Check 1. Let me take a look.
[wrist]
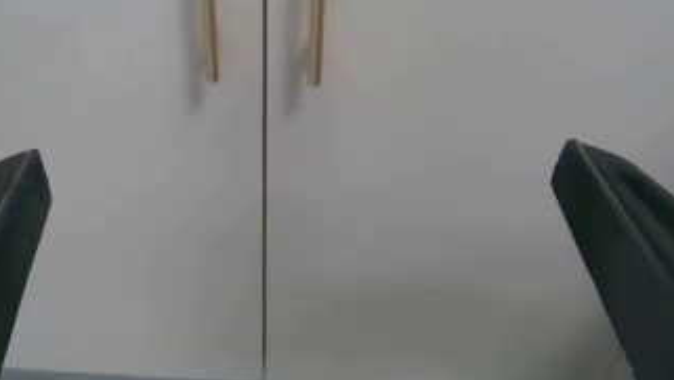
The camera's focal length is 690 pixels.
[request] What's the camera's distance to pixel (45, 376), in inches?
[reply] 37.9 inches.
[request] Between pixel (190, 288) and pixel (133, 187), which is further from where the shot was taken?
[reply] Pixel (190, 288).
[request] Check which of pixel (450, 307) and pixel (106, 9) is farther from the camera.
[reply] Pixel (450, 307).
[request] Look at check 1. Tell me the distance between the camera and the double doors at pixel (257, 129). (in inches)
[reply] 24.0 inches.
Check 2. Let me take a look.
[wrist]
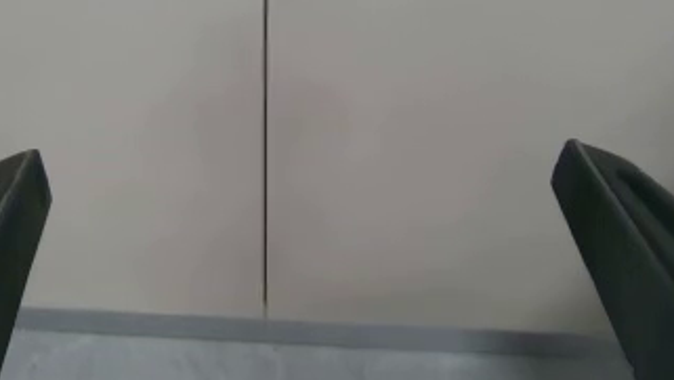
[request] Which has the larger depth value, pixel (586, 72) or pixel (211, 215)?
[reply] Pixel (211, 215).
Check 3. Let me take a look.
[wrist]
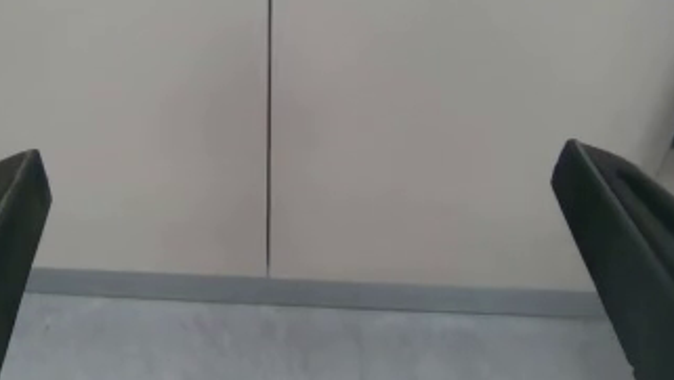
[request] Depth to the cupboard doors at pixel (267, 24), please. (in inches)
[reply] 25.0 inches.
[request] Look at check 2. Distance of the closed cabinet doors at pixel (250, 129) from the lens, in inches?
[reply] 24.6 inches.
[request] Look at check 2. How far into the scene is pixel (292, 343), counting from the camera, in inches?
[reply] 36.4 inches.
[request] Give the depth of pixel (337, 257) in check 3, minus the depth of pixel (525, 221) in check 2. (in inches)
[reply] 5.4 inches.
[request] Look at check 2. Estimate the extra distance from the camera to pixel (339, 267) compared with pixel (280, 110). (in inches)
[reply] 5.6 inches.
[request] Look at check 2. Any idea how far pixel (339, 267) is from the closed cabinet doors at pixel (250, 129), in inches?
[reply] 8.2 inches.
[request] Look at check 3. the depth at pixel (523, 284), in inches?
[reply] 35.0 inches.
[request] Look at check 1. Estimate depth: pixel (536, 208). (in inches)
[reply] 26.8 inches.
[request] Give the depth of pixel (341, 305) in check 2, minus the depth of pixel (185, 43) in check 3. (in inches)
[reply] 6.0 inches.
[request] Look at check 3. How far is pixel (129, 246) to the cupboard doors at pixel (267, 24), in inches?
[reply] 13.9 inches.
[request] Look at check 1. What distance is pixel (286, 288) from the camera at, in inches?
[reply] 29.7 inches.
